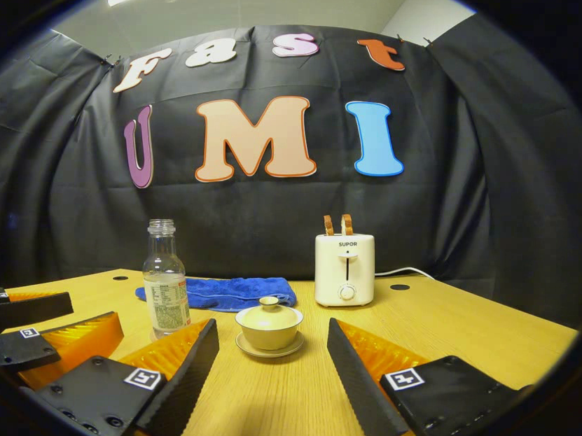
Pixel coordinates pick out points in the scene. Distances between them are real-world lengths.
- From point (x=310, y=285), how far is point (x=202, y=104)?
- Estimated: 0.760 m.
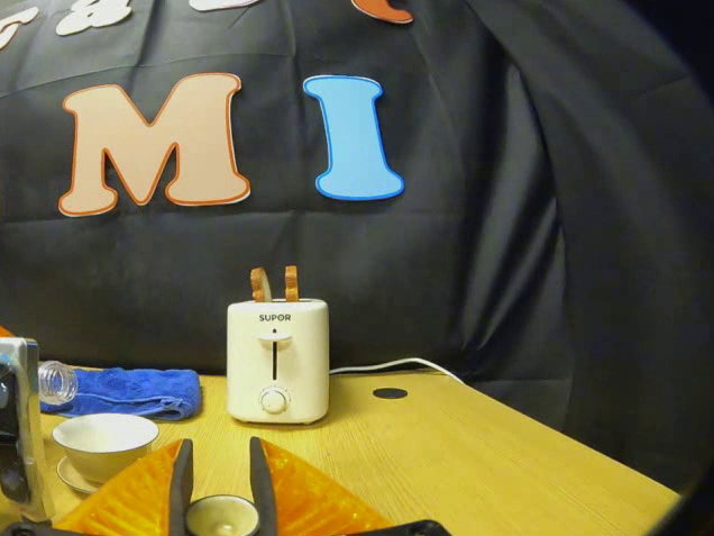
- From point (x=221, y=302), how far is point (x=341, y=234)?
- Estimated: 0.256 m.
